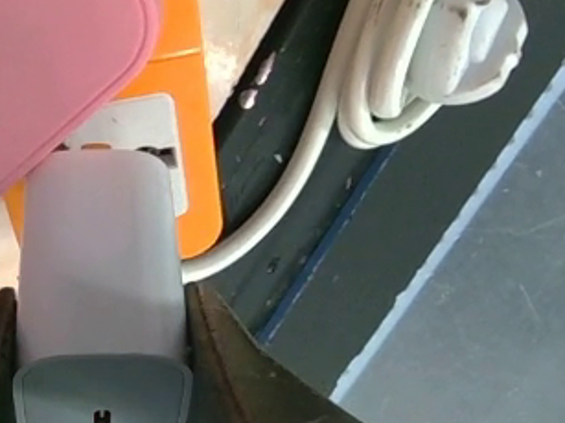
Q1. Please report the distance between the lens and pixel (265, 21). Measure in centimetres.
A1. 22.6 cm from the camera.

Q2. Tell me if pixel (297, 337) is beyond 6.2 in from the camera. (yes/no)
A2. yes

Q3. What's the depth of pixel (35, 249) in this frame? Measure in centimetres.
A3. That's 12.4 cm.

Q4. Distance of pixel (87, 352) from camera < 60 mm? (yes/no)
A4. no

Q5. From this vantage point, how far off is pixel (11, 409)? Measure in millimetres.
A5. 87 mm from the camera.

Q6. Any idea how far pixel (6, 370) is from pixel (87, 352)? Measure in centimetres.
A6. roughly 1.3 cm

